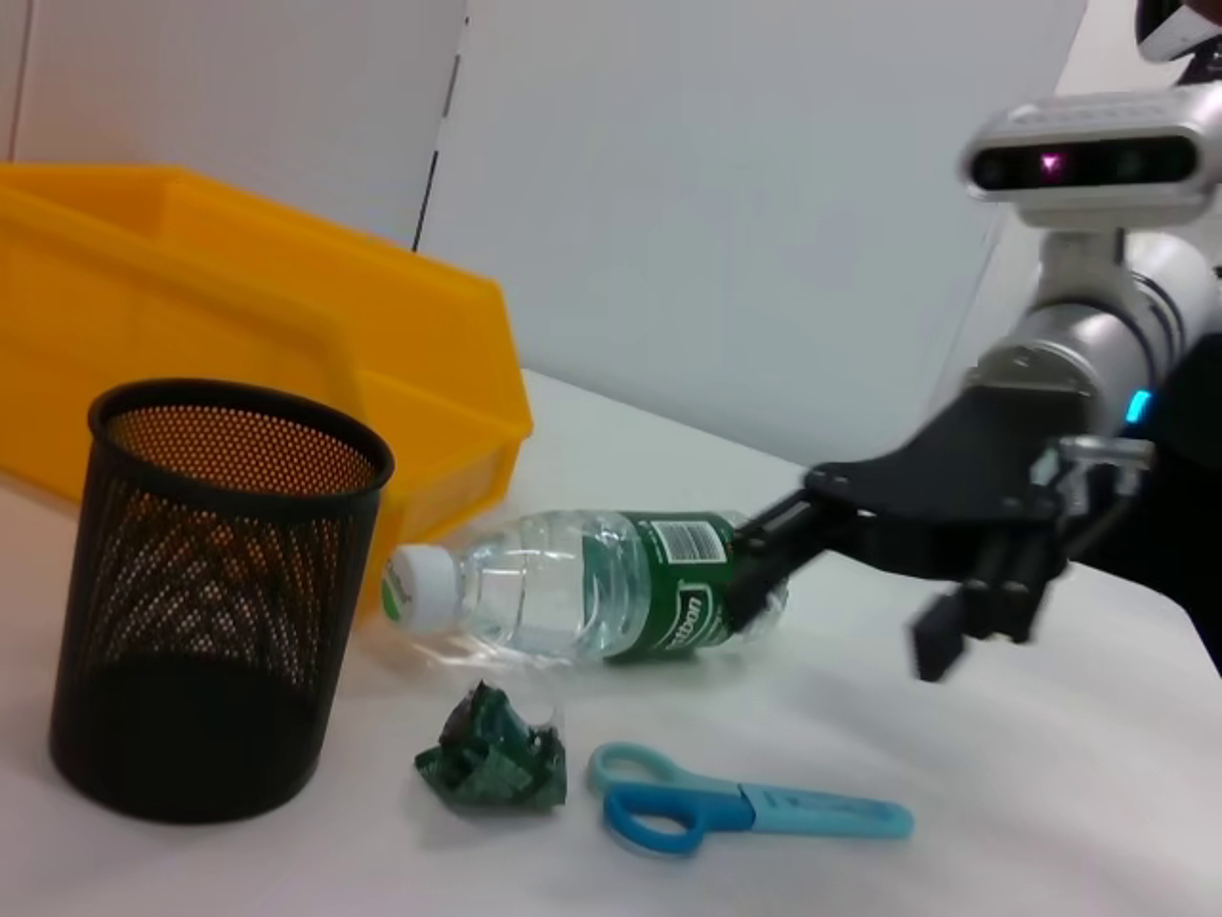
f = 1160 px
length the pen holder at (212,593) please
13.0cm.
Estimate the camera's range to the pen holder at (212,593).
30.8cm.
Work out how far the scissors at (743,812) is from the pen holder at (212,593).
19.4cm.
